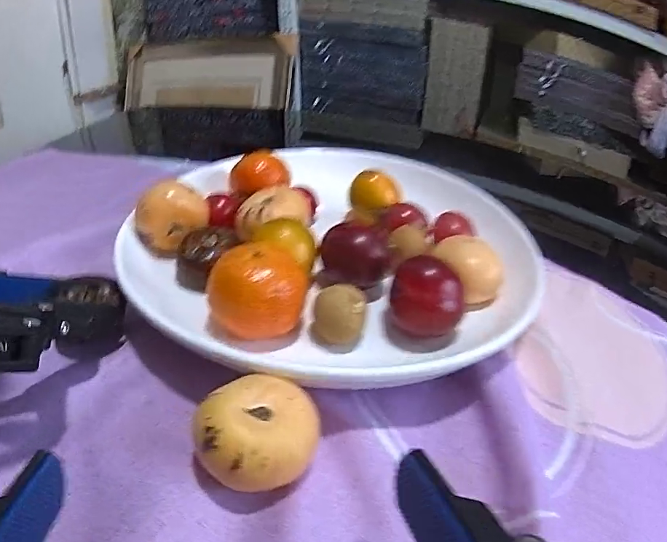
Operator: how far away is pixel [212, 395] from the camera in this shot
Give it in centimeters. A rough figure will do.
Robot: Its depth is about 15 cm.
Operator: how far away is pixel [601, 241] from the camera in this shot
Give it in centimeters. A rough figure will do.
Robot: Its depth is about 117 cm.
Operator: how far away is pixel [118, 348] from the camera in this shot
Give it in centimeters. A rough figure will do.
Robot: Its depth is about 21 cm.
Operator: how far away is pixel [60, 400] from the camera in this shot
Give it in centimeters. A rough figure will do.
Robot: Its depth is about 18 cm.
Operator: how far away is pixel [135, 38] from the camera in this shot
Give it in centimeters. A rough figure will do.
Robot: Its depth is about 147 cm.
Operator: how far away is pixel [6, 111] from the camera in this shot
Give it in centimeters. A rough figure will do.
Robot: Its depth is about 110 cm.
